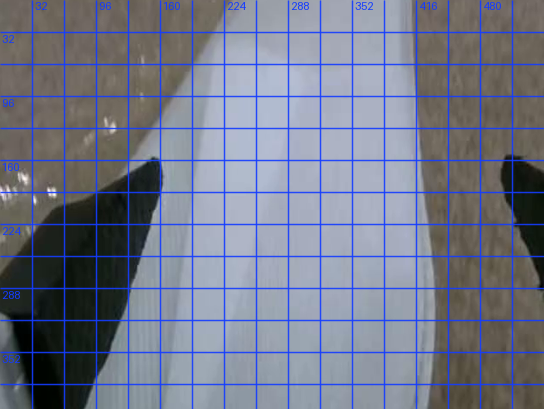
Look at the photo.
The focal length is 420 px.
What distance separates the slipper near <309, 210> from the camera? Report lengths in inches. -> around 5.6 inches
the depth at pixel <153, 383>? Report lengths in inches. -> around 4.6 inches
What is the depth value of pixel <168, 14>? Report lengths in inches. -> around 8.5 inches
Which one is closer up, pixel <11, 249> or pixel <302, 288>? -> pixel <302, 288>
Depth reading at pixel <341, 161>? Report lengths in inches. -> around 6.0 inches
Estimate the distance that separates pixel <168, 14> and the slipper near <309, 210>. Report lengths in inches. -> around 4.8 inches
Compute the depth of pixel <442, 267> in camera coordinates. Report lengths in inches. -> around 5.7 inches
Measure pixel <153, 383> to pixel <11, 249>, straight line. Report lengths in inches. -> around 2.7 inches
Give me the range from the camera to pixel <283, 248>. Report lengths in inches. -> around 5.3 inches
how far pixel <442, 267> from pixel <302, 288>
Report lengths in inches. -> around 2.1 inches
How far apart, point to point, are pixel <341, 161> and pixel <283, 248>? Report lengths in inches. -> around 1.4 inches
